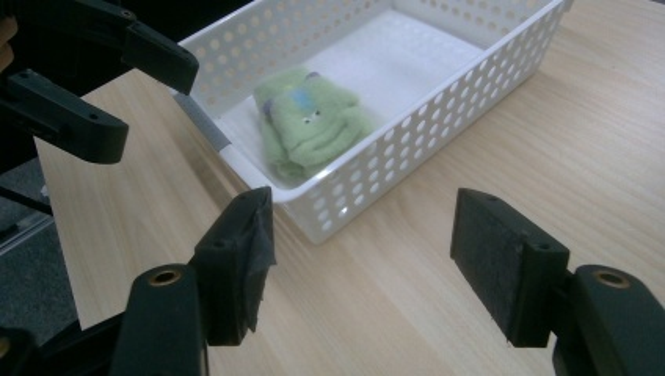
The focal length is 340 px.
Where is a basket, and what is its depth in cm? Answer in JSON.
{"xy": [430, 58], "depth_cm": 35.2}
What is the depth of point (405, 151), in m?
0.244
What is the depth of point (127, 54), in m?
0.186
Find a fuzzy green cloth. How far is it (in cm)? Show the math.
Pixel: (314, 121)
Edges: (266, 145), (343, 88)
Span in the image = sqrt((343 - 266)^2 + (145 - 88)^2) = 96 px
Actual span: about 7.7 cm
Depth = focal length * actual span / span in the image = 340 * 7.7 / 96 = 27.3 cm
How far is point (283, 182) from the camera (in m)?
0.293
